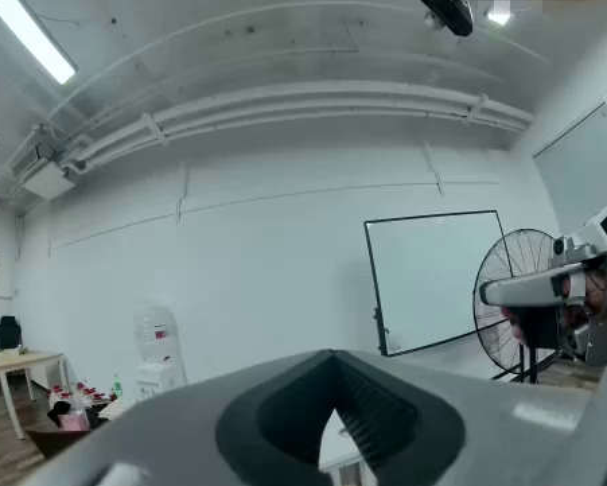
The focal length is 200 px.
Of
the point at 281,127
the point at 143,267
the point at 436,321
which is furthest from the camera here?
the point at 281,127

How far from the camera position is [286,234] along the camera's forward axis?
63.71 inches

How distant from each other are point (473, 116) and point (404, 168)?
2.913 ft

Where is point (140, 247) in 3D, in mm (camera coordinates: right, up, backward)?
(-1559, -29, -1707)

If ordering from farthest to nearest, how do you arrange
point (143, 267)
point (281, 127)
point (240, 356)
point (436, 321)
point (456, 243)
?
point (281, 127), point (143, 267), point (240, 356), point (456, 243), point (436, 321)

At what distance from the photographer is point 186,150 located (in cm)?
195.1

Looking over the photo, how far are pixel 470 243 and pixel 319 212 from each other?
46.80 inches

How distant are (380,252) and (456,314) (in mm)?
681

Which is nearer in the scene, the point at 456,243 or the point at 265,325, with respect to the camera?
the point at 456,243

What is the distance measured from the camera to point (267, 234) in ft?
5.351

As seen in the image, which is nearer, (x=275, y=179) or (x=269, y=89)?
(x=269, y=89)

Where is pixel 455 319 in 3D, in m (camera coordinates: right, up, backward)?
(0.988, -0.508, -1.062)

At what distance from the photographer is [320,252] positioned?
1.561 m

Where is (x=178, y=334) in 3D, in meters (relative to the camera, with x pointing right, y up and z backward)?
(-1.052, -0.743, -1.488)

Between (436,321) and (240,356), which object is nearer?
(436,321)

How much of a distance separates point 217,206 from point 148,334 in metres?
1.164

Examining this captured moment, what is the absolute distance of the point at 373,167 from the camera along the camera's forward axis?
5.656ft

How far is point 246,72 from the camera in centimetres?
160.1

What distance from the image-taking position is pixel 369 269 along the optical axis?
4.916 ft

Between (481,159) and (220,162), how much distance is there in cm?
277.9

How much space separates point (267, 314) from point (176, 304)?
0.792 meters

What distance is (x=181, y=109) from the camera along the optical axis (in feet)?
4.315

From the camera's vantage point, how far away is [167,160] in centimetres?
193.8
